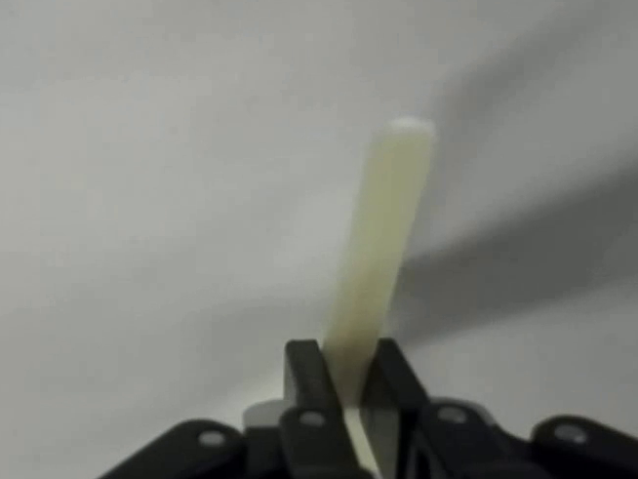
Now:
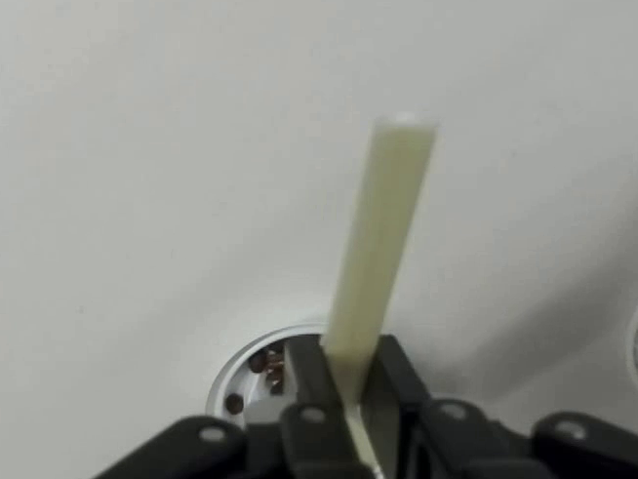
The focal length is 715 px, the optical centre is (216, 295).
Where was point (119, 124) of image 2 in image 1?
[61, 293]
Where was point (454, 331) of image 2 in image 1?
hidden
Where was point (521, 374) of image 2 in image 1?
out of view
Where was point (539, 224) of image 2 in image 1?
[594, 392]
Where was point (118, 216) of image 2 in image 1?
[64, 377]
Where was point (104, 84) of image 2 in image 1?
[36, 252]
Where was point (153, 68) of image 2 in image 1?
[110, 237]
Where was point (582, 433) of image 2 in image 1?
on the gripper
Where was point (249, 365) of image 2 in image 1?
out of view
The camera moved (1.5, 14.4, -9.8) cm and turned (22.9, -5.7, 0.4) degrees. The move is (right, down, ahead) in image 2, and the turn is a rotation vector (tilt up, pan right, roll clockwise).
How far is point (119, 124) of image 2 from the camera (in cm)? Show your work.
Same point in image 1: (61, 293)
Lens distortion: small
Corrected for the turn = (61, 293) rotated by (-22.9, 5.7, -0.4) degrees = (126, 593)
Shift in y = 593 - 124 = 469 px
Pixels from centre = 593 - 295 = 298 px
Depth = (focal length * move down - pixels from centre * move ahead) / shift = (715 * 14.4 - 298 * (-9.8)) / 469 = (10296 - (-2920.4)) / 469 = 13216.4 / 469 = 28.2 cm
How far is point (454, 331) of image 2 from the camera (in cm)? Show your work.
Same point in image 1: hidden, so can't triangulate
Depth ≈ 30.7 cm
